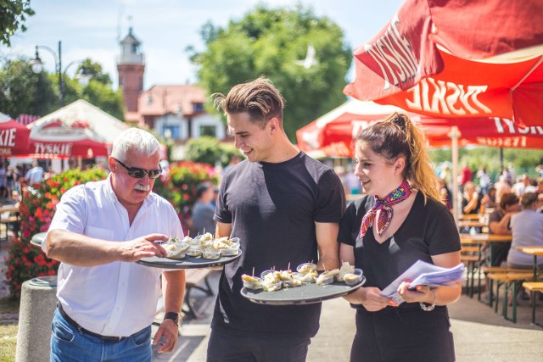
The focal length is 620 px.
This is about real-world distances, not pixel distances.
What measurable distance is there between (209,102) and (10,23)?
145 feet

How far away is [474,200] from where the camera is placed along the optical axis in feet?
48.7

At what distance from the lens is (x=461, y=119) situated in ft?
29.8

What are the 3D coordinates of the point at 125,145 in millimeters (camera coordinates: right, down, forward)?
(-697, -171, 2955)

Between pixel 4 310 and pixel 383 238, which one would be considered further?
pixel 4 310

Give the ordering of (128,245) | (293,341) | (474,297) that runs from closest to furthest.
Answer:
(128,245) → (293,341) → (474,297)

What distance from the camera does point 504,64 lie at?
4.72 meters

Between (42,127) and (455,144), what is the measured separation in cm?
892

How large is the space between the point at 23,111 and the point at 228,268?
803 cm

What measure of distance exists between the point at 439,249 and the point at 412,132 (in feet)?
1.93

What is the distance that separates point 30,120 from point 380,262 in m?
9.98

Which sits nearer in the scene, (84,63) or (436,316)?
(436,316)

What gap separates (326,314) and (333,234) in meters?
5.14

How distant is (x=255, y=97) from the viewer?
3.13 metres

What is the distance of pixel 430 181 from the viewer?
298 centimetres

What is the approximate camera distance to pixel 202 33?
65.8 meters

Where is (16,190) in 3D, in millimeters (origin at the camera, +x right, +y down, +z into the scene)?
(-7095, 260, 17172)

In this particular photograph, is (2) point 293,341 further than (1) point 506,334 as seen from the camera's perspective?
No

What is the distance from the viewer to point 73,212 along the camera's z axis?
289cm

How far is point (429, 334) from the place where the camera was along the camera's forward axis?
2.85 meters

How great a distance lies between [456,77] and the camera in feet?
16.5

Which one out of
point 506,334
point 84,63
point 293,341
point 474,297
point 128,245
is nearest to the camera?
point 128,245

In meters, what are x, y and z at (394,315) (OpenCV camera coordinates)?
(0.57, 0.63, 2.89)
